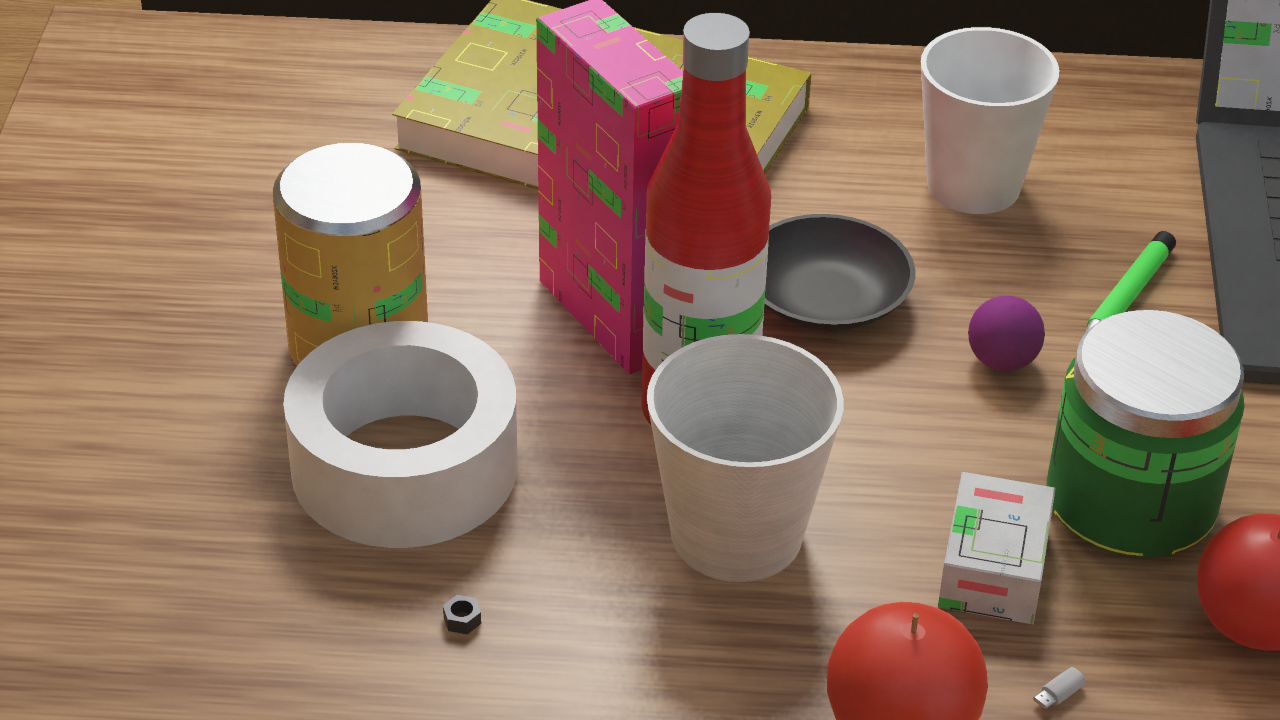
(1) how far apart the nut located at (462, 607) and the ball located at (1006, 333)
Use metres.
Solution: About 0.3 m.
(2) Checking: how far is the nut located at (462, 607) from my camera right now? Use metres.
Solution: About 1.1 m.
(3) How far does the camera sit from the ball located at (1006, 333)? Use metres.
Solution: About 1.3 m.
(4) Quick one: depth of the bowl located at (835, 272)? Use metres.
Solution: About 1.3 m.
(5) From the viewpoint of this shot, is the jar located at (1146, 433) under 3 m away?
Solution: Yes.
(6) Range to the point at (1242, 624)? Use metres.
Solution: About 1.1 m.
(7) The point at (1057, 72) closer than 1 m to the lens?
Solution: No.
(8) Answer this for the image: the point at (658, 359) closer to the camera than the point at (875, 40)?
Solution: Yes.
